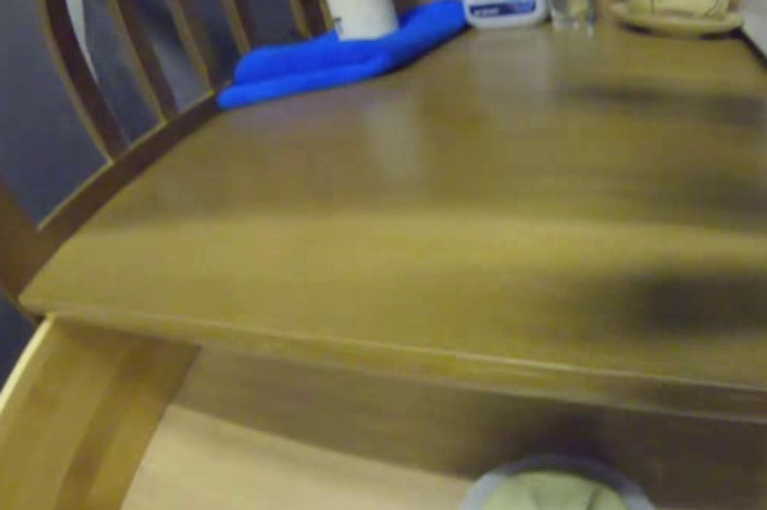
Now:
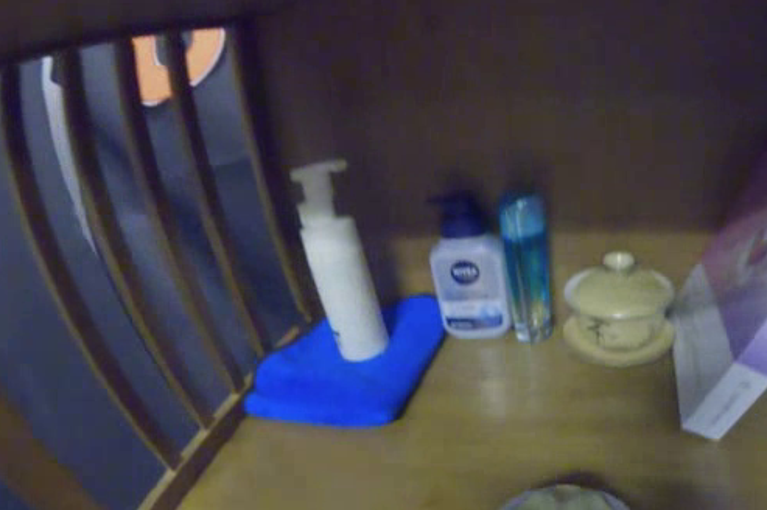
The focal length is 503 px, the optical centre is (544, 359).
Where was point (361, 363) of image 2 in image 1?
[362, 40]
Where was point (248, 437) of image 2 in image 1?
[213, 128]
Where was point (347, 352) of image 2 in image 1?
[347, 34]
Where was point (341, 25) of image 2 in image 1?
out of view
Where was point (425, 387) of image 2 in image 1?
[437, 57]
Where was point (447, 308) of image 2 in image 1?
out of view
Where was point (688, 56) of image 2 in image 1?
out of view
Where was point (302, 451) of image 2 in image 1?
[271, 119]
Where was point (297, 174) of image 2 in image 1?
out of view
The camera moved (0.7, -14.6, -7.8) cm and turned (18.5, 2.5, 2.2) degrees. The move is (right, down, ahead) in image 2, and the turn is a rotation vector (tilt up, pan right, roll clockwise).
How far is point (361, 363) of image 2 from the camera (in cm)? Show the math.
Match in image 1: (362, 40)
Lens distortion: too large to triangulate
Estimated depth: about 38.5 cm
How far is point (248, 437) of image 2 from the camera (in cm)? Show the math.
Match in image 1: (213, 128)
Lens distortion: too large to triangulate
Estimated depth: about 33.4 cm
